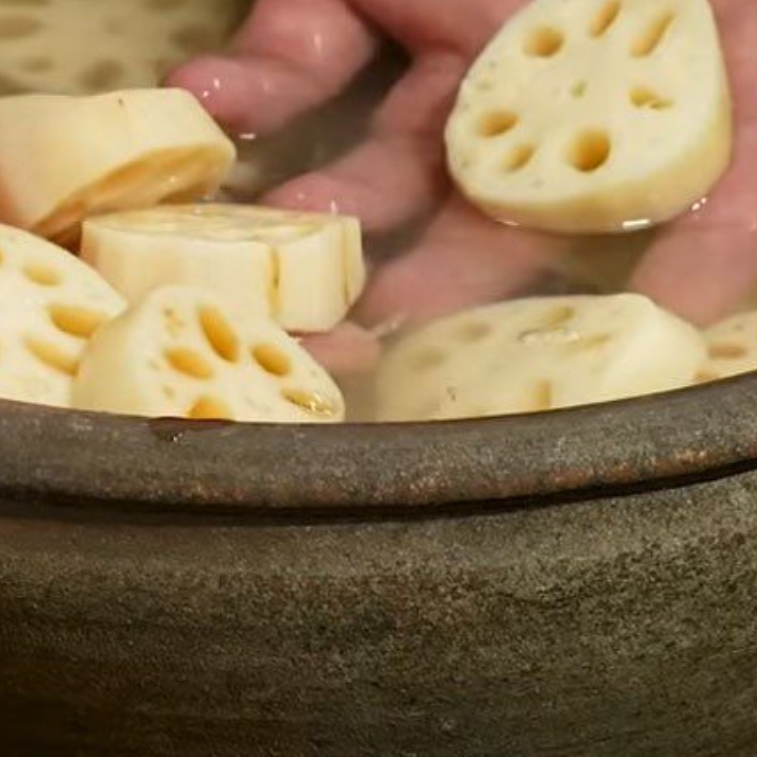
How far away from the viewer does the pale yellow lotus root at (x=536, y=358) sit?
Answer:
658 mm
